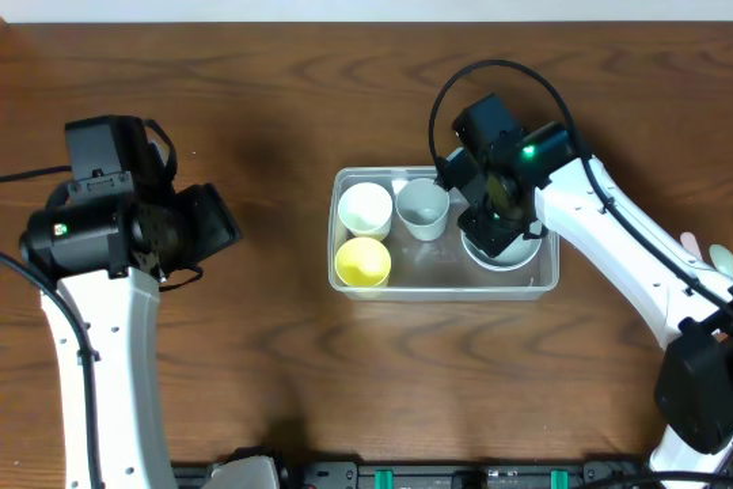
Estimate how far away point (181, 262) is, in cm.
61.4
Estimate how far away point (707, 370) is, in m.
0.44
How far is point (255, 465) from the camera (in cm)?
67.6
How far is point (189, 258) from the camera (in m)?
0.61
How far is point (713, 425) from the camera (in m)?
0.46
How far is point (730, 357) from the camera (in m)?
0.49
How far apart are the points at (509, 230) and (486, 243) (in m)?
0.03
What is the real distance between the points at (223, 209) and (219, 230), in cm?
2.9
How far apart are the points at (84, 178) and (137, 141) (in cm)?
5.3
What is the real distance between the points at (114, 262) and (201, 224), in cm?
19.3
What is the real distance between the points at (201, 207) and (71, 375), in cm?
24.3
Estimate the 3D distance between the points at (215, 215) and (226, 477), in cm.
27.3
